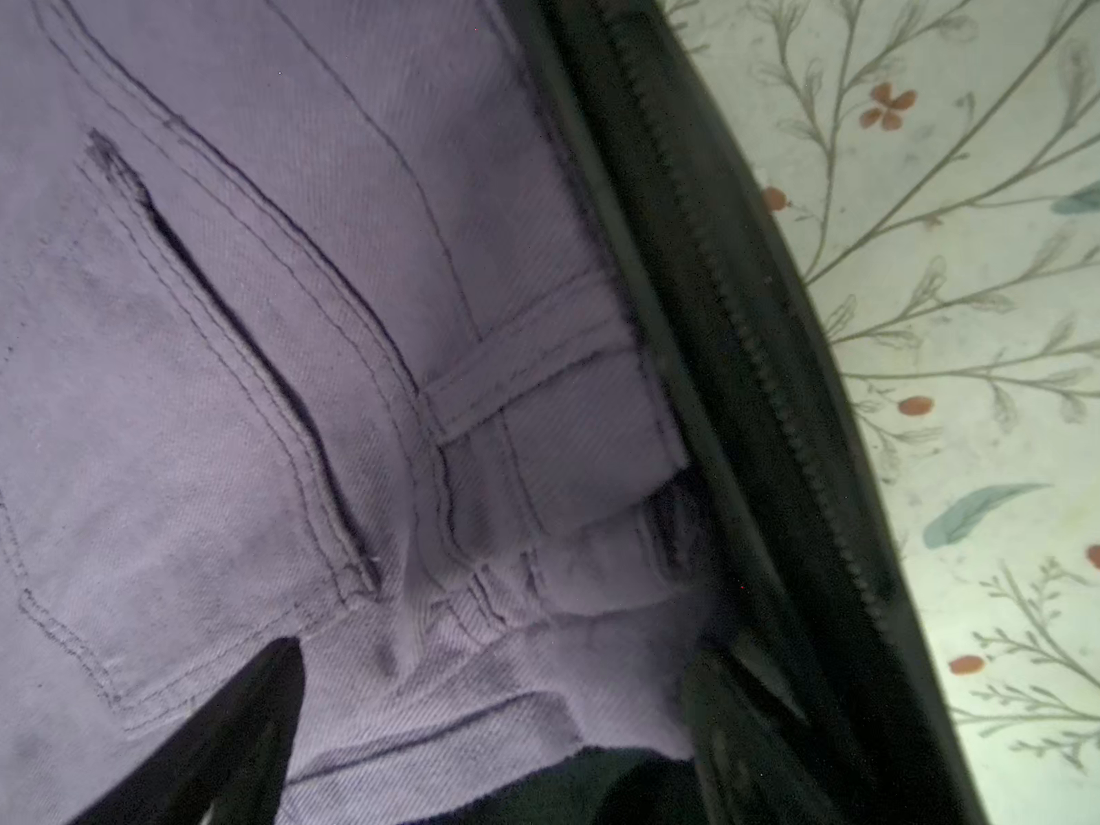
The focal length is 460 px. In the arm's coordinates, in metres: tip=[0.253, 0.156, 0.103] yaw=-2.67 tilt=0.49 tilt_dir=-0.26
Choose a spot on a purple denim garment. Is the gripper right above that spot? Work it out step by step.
Purple denim garment: at (260, 390)
Going straight down, the gripper lands at: (514, 623)
Error right in the image ~ -0.064 m
Error up in the image ~ 0.050 m
Image right, in the arm's axes = (cos(yaw), sin(yaw)) = (cos(-2.67), sin(-2.67)) = (-0.891, -0.454)
Image up, in the arm's axes = (-sin(yaw), cos(yaw)) = (0.454, -0.891)
Move = error right * image right + error up * image up = -0.064 * (-0.891, -0.454) + 0.050 * (0.454, -0.891) = (0.080, -0.015) m
New position = tip + move = (0.253, 0.156) + (0.080, -0.015) = (0.333, 0.141) m
Length of the move = sqrt(0.080**2 + (-0.015)**2) = 0.081 m
Lined up (within 0.02 m)? 0.081 >= 0.02, so no
